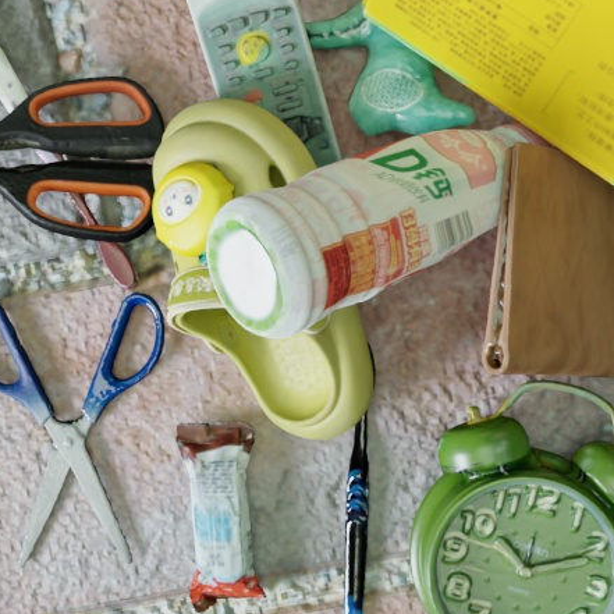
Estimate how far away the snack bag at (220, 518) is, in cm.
70.0
